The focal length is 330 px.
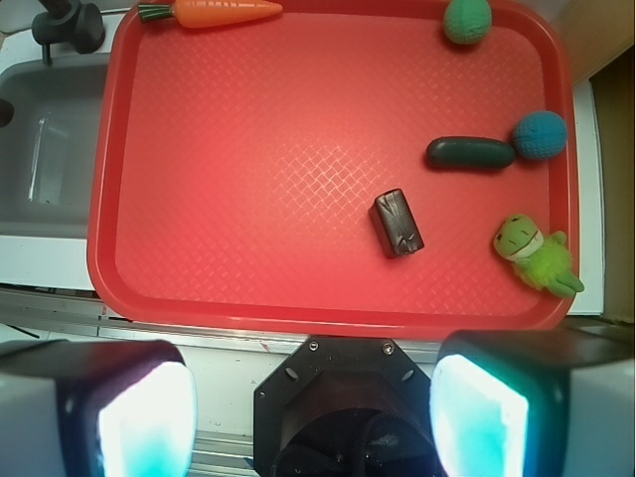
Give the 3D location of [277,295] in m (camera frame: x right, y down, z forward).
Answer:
(-0.020, 0.043, 0.272)

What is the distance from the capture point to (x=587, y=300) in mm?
266

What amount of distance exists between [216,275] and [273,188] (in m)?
0.088

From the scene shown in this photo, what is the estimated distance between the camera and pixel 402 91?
0.276m

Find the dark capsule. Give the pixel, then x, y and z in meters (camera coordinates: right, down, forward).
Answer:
(471,152), at (0.132, -0.071, 0.250)

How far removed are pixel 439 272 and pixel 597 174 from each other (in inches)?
6.87

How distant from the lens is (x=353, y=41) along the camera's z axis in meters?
0.281

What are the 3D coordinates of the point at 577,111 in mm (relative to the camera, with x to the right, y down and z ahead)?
(250, -119, 272)

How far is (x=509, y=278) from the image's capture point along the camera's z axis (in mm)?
266

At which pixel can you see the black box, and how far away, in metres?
(397, 222), 0.230 metres

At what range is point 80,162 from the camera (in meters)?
0.285

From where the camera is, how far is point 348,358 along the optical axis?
25.1cm

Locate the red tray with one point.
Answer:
[248,308]

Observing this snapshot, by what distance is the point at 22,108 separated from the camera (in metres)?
0.289

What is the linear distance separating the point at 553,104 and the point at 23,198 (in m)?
0.481

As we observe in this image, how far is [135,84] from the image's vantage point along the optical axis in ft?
0.929

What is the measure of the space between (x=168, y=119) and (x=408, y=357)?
285mm
